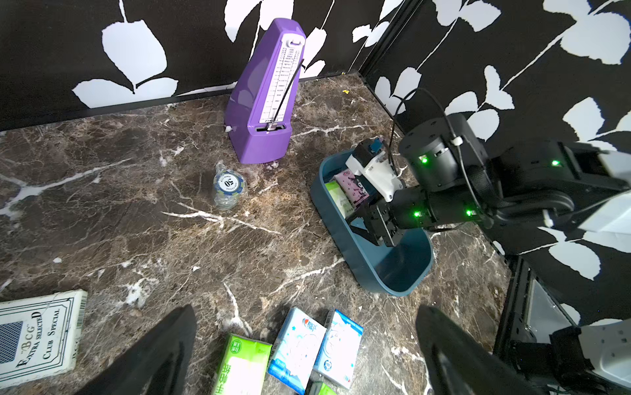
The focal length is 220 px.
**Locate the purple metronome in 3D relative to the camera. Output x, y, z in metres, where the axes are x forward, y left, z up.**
(0.332, 0.075, 0.116)

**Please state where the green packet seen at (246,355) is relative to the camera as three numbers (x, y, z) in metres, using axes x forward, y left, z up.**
(0.251, 0.072, -0.174)

